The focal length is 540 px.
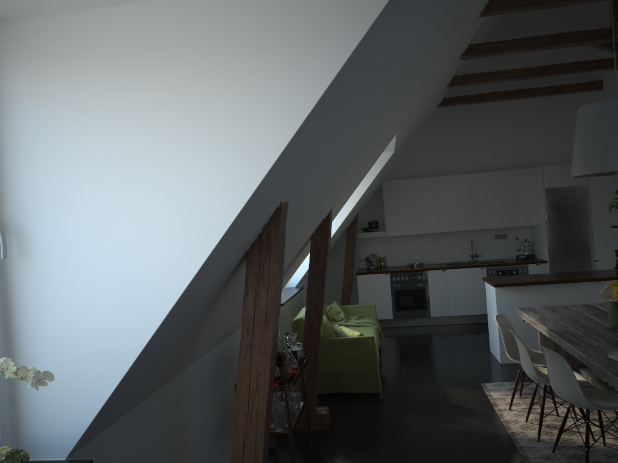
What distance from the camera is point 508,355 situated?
459cm

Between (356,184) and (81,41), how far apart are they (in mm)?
3446

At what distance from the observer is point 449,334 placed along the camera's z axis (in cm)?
777

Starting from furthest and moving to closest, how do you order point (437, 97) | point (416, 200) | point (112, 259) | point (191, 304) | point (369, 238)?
point (369, 238), point (416, 200), point (437, 97), point (191, 304), point (112, 259)

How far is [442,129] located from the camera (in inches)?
357

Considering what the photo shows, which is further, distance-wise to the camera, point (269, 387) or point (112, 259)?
point (269, 387)

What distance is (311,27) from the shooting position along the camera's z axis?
1.82 m

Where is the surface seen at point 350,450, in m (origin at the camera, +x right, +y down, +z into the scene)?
(0.32, 1.68, 4.09)

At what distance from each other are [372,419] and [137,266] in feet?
11.1

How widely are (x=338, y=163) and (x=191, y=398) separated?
166cm

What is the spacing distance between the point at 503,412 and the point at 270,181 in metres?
3.64

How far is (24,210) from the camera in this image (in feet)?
6.51

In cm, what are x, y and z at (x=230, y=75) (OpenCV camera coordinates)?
(-27, -54, 186)

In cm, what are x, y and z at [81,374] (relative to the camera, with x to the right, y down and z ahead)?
(-84, 53, 197)

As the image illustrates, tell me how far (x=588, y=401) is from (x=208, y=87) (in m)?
3.03

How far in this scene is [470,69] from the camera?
29.4 ft

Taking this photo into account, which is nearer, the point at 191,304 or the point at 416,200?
the point at 191,304

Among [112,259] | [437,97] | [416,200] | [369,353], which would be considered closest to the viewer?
[112,259]

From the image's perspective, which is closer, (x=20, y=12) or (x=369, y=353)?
(x=20, y=12)

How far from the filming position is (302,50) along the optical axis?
1824 millimetres

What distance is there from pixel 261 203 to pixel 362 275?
663 centimetres

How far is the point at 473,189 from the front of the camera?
8.56 m

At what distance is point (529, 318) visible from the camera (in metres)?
4.71
